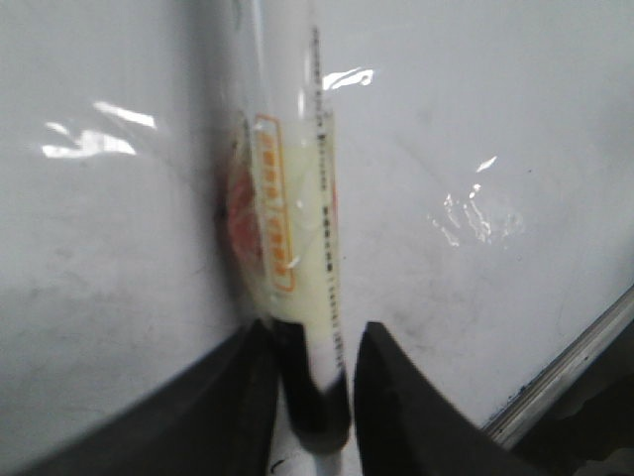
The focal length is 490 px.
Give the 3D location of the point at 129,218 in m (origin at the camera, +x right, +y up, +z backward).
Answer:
(-0.036, 0.000, -0.095)

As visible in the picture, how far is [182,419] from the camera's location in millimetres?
72

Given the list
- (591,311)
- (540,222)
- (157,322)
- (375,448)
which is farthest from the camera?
(591,311)

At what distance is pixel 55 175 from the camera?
0.085 metres

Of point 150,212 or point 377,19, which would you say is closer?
point 150,212

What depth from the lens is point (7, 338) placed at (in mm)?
87

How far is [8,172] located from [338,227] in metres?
0.075

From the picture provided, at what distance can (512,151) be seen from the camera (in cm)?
17.7

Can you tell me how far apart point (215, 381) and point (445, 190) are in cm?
10.0

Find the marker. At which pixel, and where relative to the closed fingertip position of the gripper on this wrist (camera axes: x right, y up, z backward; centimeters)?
(298,249), offset (-0.3, 2.8, 3.1)

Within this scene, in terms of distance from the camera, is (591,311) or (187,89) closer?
(187,89)

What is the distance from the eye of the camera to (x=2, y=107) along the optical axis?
0.078 meters

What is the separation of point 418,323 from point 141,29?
0.121 m

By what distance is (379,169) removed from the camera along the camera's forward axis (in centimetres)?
13.5

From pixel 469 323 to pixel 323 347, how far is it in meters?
0.110

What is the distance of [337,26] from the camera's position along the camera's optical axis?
0.377ft

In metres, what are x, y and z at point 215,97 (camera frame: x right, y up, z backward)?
(-0.021, 0.025, -0.101)

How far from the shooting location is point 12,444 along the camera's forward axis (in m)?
0.091
